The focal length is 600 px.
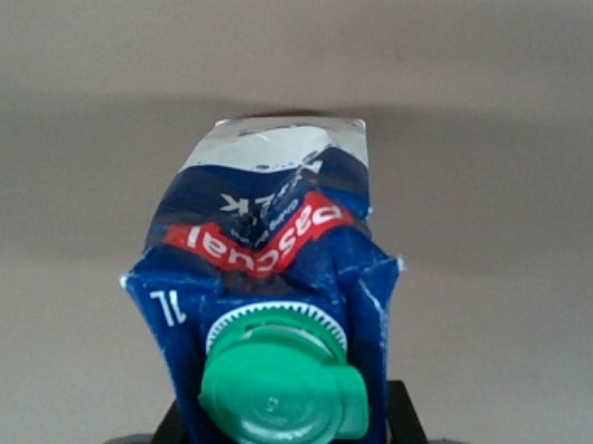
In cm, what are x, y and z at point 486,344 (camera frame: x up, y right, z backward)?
(-8.2, 12.8, -39.8)

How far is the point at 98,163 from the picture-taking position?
0.334 m

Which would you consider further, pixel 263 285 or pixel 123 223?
pixel 123 223

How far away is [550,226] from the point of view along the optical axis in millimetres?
351

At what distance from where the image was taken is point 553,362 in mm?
407

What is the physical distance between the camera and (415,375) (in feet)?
1.354

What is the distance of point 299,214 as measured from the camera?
147 mm

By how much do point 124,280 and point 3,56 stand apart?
0.759ft

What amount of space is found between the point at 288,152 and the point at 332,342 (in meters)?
0.081

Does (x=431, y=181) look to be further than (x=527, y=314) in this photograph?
No

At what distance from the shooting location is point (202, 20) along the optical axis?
294mm

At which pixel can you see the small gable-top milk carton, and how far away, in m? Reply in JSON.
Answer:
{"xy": [274, 333], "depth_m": 0.120}

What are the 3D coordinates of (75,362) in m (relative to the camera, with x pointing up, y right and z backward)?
(-0.092, -0.145, -0.410)

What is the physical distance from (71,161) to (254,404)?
25.1 centimetres

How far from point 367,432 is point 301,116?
0.703ft

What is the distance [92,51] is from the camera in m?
0.303

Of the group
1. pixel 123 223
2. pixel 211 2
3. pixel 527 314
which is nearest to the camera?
pixel 211 2

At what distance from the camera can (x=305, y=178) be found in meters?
0.163
